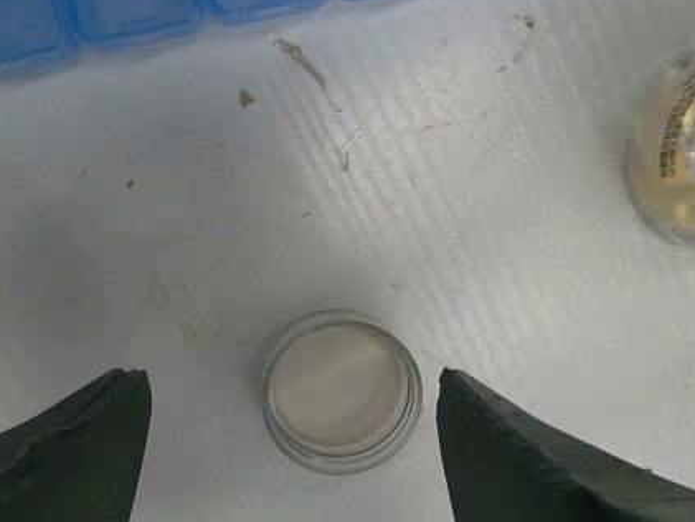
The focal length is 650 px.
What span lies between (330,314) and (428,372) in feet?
0.103

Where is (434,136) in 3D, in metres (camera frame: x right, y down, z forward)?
(0.022, -0.031, 0.168)

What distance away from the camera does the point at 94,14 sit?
13.3cm

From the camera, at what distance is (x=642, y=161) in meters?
0.172

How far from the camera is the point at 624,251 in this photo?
179mm

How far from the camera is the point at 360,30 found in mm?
162

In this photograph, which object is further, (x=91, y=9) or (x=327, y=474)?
(x=327, y=474)

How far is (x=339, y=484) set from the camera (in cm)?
17.6

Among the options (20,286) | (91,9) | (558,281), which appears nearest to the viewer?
(91,9)

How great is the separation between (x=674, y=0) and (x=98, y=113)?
146 millimetres

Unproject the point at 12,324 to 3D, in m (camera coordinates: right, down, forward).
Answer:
(-0.086, 0.016, 0.157)

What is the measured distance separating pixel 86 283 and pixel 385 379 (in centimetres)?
8.2

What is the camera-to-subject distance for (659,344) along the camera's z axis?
184 millimetres

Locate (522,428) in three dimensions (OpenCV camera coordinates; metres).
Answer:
(0.028, 0.027, 0.105)

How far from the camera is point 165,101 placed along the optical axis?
157 mm

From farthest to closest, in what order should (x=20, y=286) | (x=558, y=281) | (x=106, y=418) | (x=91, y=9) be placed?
1. (x=558, y=281)
2. (x=20, y=286)
3. (x=91, y=9)
4. (x=106, y=418)

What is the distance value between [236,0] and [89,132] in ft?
0.161

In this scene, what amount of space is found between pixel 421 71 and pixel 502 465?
0.334 feet

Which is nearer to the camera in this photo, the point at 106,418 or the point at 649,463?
the point at 106,418

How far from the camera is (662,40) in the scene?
174 millimetres

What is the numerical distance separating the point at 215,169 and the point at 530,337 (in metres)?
0.095

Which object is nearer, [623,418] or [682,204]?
[682,204]

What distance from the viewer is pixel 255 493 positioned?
0.172 meters
